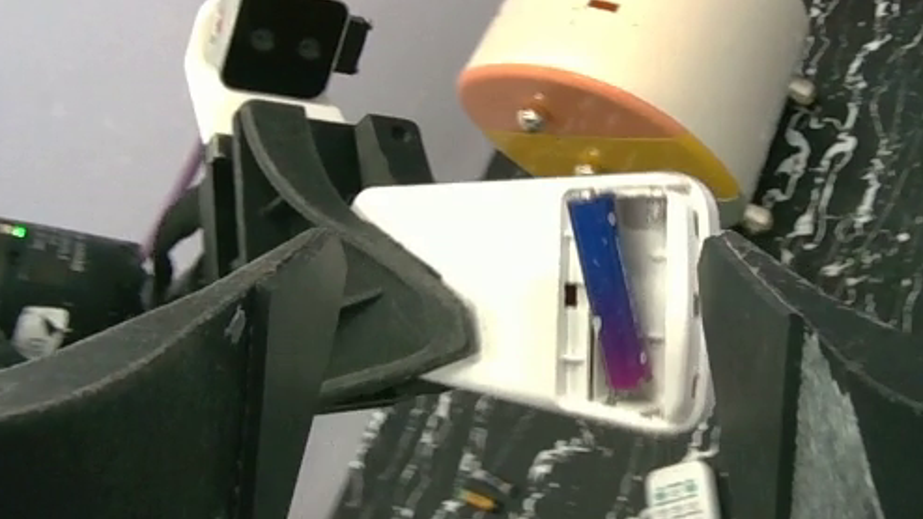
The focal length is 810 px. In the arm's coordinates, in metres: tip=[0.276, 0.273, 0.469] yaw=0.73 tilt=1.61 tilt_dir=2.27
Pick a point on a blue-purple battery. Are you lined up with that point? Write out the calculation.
Blue-purple battery: pixel (593, 210)
Where the gripper would land if lowered vertically: (627, 326)
Offset right in the image ~ 0.002 m
Offset up in the image ~ 0.021 m
Image right, in the arm's axes = (cos(yaw), sin(yaw)) = (cos(0.73), sin(0.73)) = (0.745, 0.667)
Image up, in the arm's axes = (-sin(yaw), cos(yaw)) = (-0.667, 0.745)
Move = offset right * image right + offset up * image up = 0.002 * (0.745, 0.667) + 0.021 * (-0.667, 0.745) = (-0.013, 0.017) m
Target = tip + move = (0.276, 0.273) + (-0.013, 0.017) = (0.263, 0.290) m
Length of the move = sqrt((-0.013)**2 + 0.017**2) = 0.021 m
Lined up (within 0.02 m)? 0.021 >= 0.02, so no
